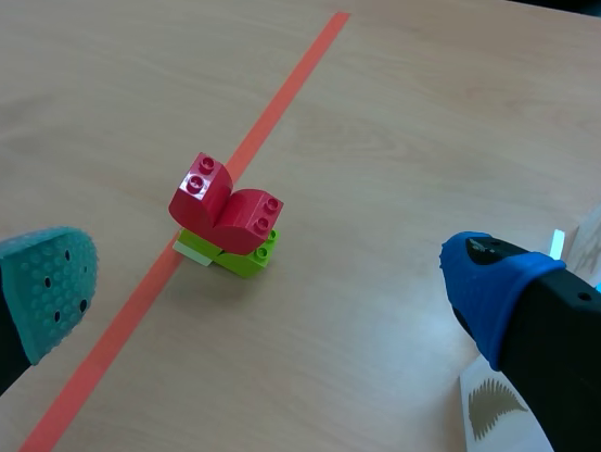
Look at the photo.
In terms of depth, which comes first from the camera: the point at (161, 343) or the point at (303, 150)?
the point at (161, 343)

Let me know the depth of the point at (596, 163).
15.2 inches

Tell me the distance from the viewpoint to the point at (440, 417).
11.1 inches

Let me know the depth of the point at (450, 340).
12.2 inches

Range to the point at (362, 308)?
12.9 inches

